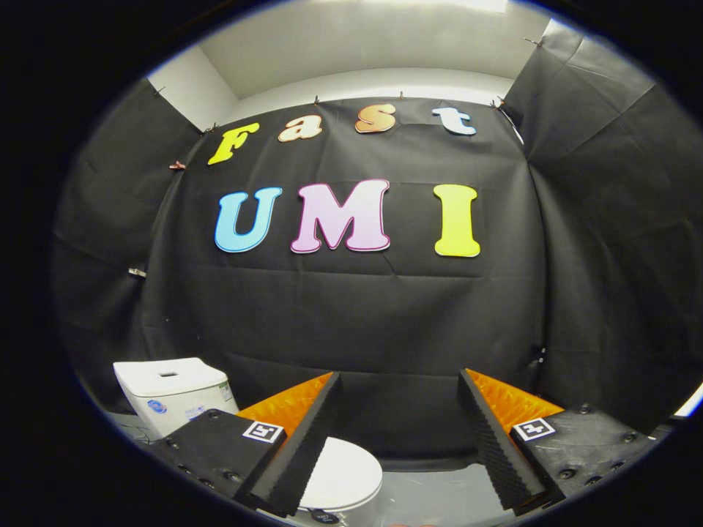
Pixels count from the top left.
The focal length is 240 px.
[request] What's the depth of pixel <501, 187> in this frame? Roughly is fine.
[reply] Approximately 794 millimeters
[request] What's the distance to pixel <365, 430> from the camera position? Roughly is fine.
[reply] Approximately 663 millimeters
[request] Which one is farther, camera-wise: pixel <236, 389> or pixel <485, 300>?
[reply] Pixel <236, 389>
